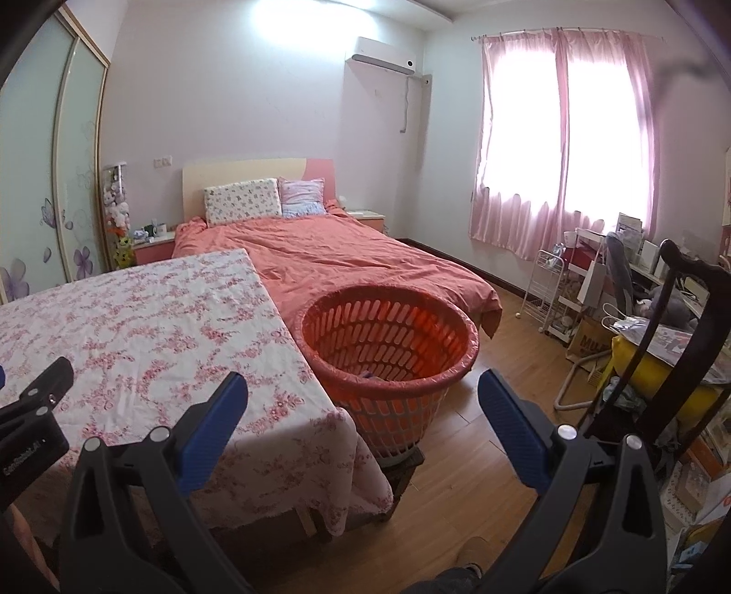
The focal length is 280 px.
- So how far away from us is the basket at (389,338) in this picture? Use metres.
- 0.567 metres
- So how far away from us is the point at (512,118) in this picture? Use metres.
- 1.898 metres
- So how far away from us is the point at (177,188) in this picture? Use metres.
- 1.976 metres
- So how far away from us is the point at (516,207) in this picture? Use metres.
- 2.136 metres
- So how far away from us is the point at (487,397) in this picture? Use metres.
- 0.100 metres
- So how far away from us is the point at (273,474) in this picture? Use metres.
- 0.229 metres
